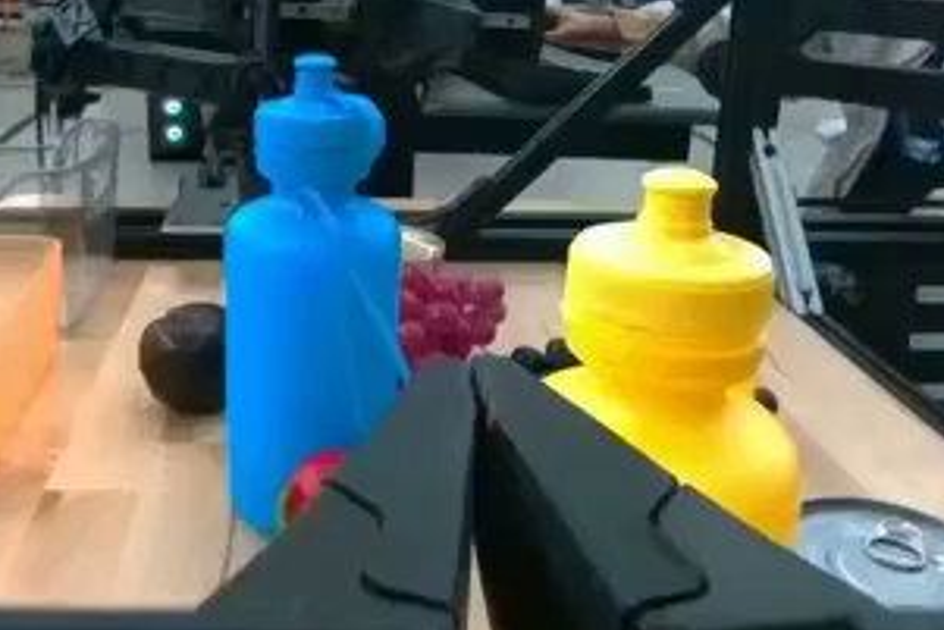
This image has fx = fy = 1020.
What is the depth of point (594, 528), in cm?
6.8
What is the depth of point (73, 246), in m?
0.681
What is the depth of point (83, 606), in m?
0.384
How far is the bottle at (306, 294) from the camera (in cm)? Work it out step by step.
True size ≈ 6.6 cm
Opposite edges: (227, 294), (396, 294)
Apparent size = 396 − 227 = 169 px
Distance = focal length × true size / apparent size = 1020 × 6.6 / 169 = 39.8 cm
